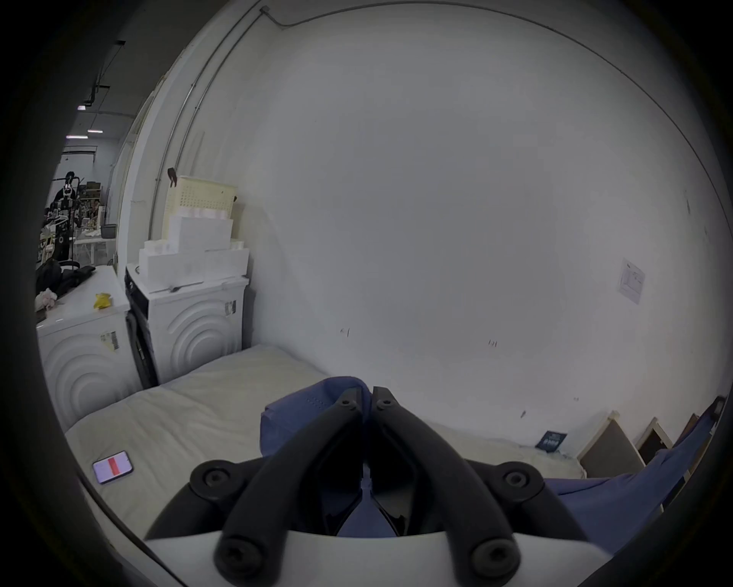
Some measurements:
Compute the depth of the surface at (255, 172) in camera coordinates. Give it in cm. A rough figure will do.
109cm
whats closer to the camera the surface at (421, 411) or the surface at (207, 239)
the surface at (207, 239)
What distance separates the surface at (255, 172) from the surface at (207, 239)? Give it in cm. A rough figure will do.
58cm
How far is the surface at (363, 237) beyond the surface at (483, 260) as seen from the camera? Give it in cm. A rough figure will do.
16cm
What's the depth of the surface at (229, 130) in this frame? Give it in cm. A rough figure will do.
115cm
